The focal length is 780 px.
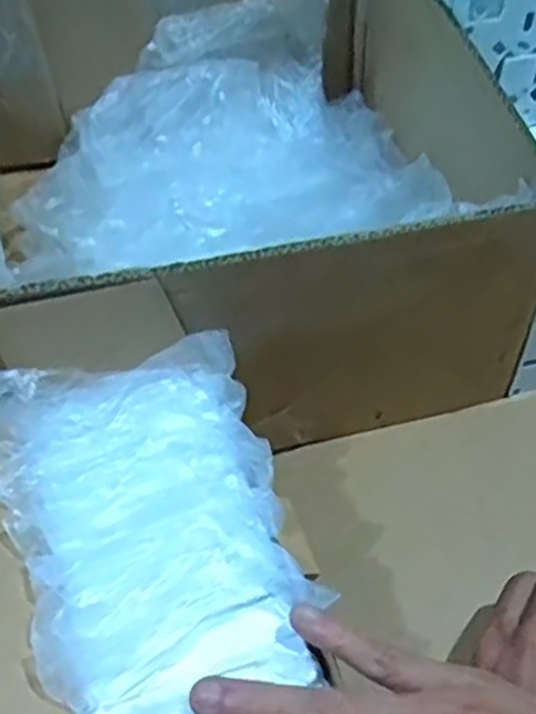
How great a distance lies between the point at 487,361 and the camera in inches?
18.39

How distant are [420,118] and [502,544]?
0.282 m

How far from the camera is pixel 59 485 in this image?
330mm

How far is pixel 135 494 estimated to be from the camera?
1.083 ft

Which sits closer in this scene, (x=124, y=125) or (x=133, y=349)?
(x=133, y=349)

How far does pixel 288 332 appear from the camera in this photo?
0.449m

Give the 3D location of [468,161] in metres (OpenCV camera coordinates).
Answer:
(0.117, -0.111, 0.466)

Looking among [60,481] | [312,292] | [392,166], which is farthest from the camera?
[392,166]

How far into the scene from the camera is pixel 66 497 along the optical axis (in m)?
0.327

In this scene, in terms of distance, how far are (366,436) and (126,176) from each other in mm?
266

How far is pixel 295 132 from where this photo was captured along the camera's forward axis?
2.085 ft

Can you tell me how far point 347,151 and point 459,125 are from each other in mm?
139

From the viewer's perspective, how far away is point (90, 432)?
0.346 m

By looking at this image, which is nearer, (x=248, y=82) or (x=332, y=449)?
(x=332, y=449)

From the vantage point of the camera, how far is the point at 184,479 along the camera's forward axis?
334 mm

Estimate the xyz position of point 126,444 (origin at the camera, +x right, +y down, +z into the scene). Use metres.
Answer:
(-0.060, 0.039, 0.343)

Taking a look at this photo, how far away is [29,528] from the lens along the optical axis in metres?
0.316

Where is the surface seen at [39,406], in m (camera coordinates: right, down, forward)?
(-0.097, 0.024, 0.352)

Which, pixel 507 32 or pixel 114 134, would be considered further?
pixel 114 134

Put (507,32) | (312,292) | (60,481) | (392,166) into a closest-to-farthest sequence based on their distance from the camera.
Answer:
1. (60,481)
2. (312,292)
3. (507,32)
4. (392,166)

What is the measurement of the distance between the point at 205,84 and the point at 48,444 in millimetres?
342

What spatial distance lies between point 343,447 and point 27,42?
0.352 metres

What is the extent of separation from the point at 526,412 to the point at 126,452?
0.873 ft
